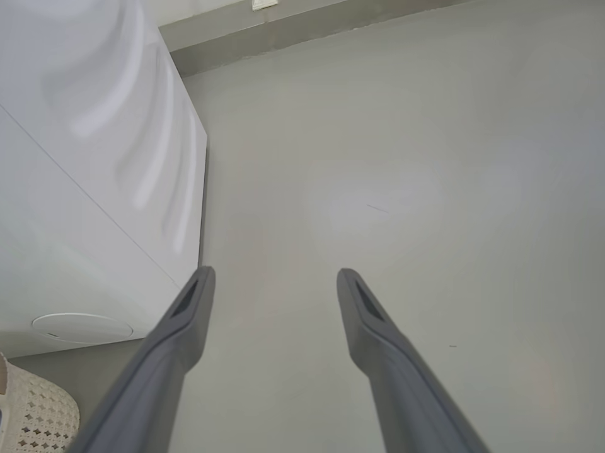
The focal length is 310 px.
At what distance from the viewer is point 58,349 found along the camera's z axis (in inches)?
14.91

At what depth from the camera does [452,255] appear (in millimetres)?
399

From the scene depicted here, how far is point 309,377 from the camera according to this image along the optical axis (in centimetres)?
34.2

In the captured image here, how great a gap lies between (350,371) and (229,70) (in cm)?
77.6

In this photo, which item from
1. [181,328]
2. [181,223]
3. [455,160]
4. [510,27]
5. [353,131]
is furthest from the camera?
[510,27]

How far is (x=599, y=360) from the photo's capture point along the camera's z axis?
31.2 cm

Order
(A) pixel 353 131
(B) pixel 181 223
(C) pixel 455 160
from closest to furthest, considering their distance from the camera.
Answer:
(B) pixel 181 223
(C) pixel 455 160
(A) pixel 353 131

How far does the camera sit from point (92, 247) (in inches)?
9.47

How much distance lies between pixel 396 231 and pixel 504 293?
13.4cm

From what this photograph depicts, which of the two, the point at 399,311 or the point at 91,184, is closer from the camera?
the point at 91,184

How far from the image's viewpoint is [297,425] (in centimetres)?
31.7

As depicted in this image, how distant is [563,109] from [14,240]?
70.0 cm

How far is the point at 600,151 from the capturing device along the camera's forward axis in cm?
44.9

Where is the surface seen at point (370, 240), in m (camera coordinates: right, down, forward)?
(0.089, 0.019, 0.432)

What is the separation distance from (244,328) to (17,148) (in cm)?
29.6

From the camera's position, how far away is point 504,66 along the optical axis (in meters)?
0.597

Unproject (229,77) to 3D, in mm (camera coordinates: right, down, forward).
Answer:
(-187, -384, 790)

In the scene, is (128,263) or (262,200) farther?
(262,200)

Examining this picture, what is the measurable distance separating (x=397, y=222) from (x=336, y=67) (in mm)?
450

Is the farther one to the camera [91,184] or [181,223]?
[181,223]

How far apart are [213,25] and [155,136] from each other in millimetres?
627

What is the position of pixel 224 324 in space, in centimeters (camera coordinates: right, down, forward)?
(-9.9, 12.6, 39.5)

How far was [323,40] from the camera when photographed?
0.801 metres
